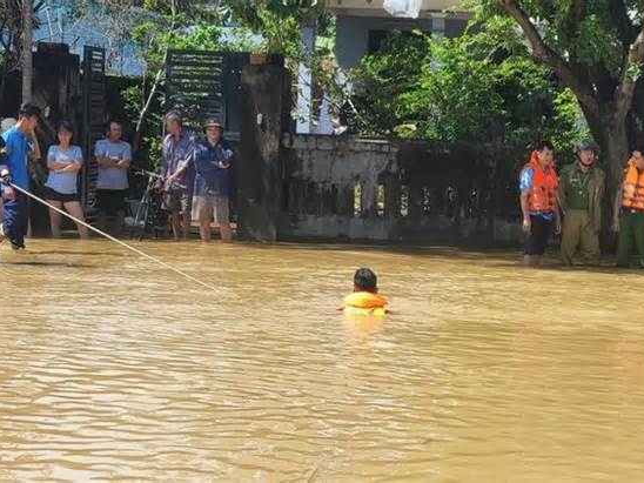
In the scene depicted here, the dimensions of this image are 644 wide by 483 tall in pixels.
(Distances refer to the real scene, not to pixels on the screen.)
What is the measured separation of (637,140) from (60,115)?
7.92 metres

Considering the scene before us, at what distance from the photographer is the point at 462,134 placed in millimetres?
19134

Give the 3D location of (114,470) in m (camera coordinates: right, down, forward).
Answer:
(-0.78, 0.87, 5.30)

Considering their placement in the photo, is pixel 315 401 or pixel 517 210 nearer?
pixel 315 401

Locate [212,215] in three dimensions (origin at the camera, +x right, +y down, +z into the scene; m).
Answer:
(-1.42, -0.33, 18.05)

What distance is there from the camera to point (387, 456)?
5.62 meters

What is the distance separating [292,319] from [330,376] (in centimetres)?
241

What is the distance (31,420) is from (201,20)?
17066 mm

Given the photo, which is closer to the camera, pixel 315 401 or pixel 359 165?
pixel 315 401

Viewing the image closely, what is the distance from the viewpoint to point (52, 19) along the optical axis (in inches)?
1033

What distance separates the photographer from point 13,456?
18.0 feet

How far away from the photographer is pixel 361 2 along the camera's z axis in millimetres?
24444

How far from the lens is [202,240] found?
17756mm

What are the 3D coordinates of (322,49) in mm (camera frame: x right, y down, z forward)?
(10, -3086, 22521)

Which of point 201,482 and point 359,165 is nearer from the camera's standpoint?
point 201,482

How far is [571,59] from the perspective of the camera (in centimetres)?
1669

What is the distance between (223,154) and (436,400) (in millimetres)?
11200

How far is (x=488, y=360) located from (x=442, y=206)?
10753 millimetres

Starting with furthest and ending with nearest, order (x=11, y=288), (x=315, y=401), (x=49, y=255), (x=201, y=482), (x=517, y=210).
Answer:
1. (x=517, y=210)
2. (x=49, y=255)
3. (x=11, y=288)
4. (x=315, y=401)
5. (x=201, y=482)

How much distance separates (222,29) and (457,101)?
5.11 meters

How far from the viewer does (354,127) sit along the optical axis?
68.6ft

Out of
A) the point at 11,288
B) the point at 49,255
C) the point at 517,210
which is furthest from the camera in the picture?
the point at 517,210

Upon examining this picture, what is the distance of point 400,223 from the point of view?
1890 centimetres
